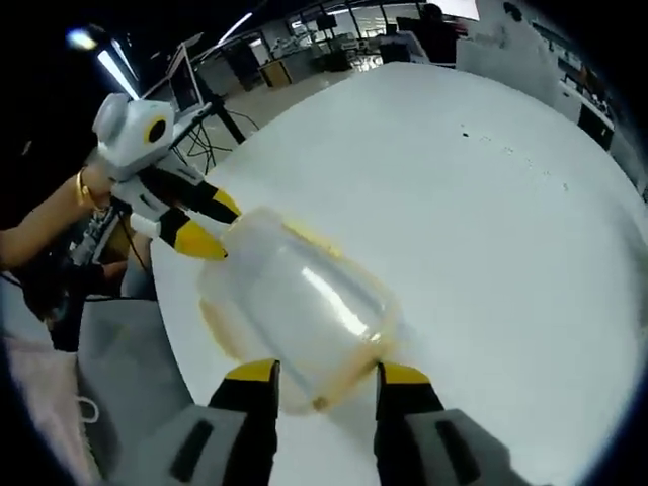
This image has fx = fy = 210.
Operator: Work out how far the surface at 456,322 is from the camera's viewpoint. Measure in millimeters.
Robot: 163 mm
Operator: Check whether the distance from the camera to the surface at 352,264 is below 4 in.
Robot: No
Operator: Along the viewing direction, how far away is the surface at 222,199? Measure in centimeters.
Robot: 20.5 cm
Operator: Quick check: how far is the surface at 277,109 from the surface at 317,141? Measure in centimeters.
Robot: 299.3 cm
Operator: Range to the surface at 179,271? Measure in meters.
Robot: 0.326 m
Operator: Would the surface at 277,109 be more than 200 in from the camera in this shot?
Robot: No
